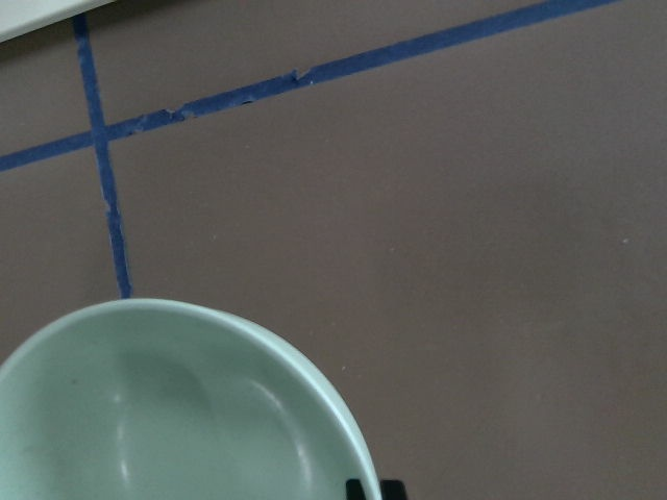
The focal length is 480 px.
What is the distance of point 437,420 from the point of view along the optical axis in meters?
0.256

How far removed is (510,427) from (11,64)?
0.375 metres

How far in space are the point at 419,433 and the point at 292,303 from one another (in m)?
0.098

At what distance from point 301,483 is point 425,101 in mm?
195

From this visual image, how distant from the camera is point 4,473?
17.8 centimetres

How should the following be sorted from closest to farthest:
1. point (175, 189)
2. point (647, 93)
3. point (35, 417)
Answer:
point (35, 417) → point (647, 93) → point (175, 189)

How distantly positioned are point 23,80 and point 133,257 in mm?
141

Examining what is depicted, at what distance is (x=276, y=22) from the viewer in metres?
0.277

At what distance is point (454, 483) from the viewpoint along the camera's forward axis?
0.253m

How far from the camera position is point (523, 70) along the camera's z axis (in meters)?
0.249

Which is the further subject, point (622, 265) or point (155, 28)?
point (155, 28)

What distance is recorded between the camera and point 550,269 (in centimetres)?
24.5

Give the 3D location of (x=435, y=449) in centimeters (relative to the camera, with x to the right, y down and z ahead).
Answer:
(5.3, 10.7, 25.6)

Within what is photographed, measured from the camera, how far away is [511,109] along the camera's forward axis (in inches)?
9.86

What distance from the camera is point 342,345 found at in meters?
0.267

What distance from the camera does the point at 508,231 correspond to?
25.0 centimetres

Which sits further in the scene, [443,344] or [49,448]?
[443,344]

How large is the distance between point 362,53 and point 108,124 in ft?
0.529

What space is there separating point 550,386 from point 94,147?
0.297 metres

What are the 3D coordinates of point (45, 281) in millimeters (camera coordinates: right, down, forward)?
(-184, 21, 306)

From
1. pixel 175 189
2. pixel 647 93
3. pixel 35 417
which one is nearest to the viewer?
pixel 35 417

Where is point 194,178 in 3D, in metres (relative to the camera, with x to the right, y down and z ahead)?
(-0.083, -0.041, 0.286)

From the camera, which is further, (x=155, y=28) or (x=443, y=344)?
(x=155, y=28)
